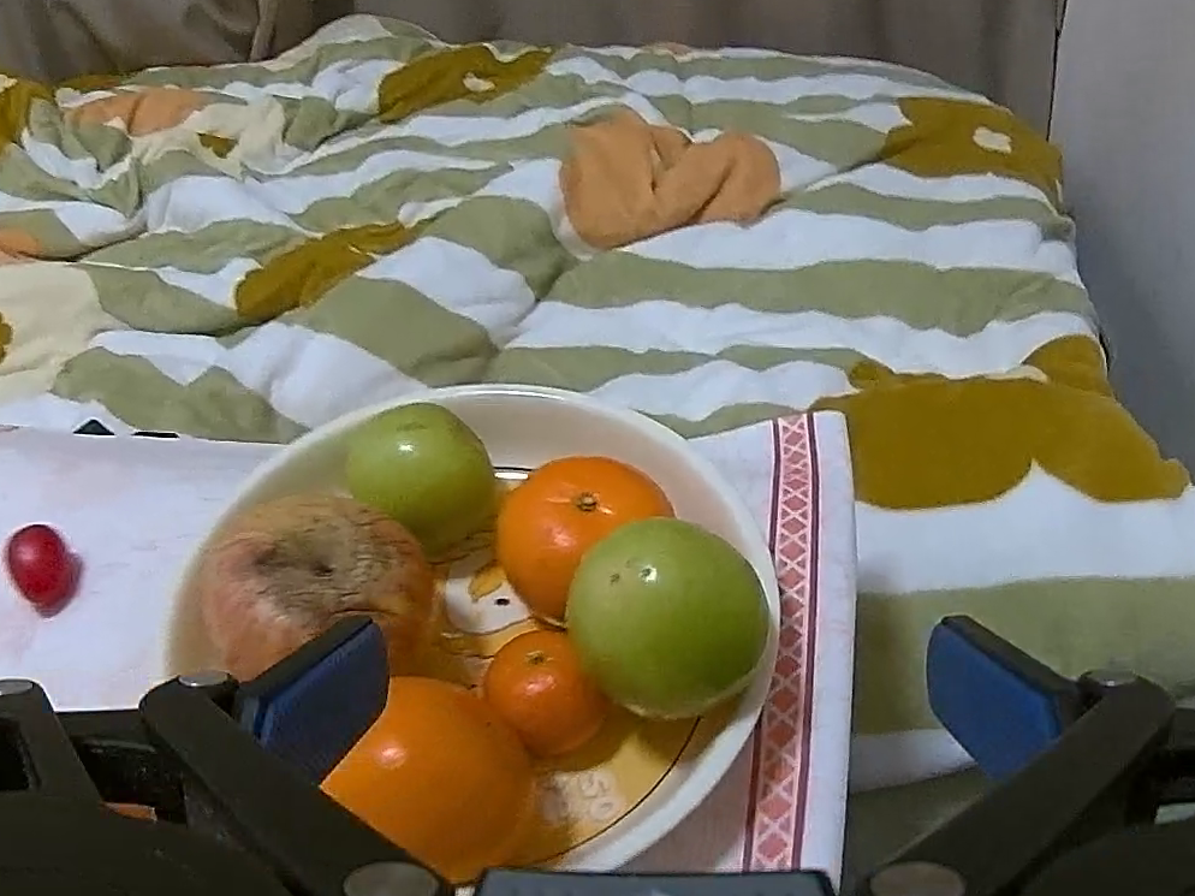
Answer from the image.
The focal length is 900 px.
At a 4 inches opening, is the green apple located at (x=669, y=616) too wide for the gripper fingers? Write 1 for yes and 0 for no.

0

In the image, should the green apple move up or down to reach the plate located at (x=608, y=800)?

down

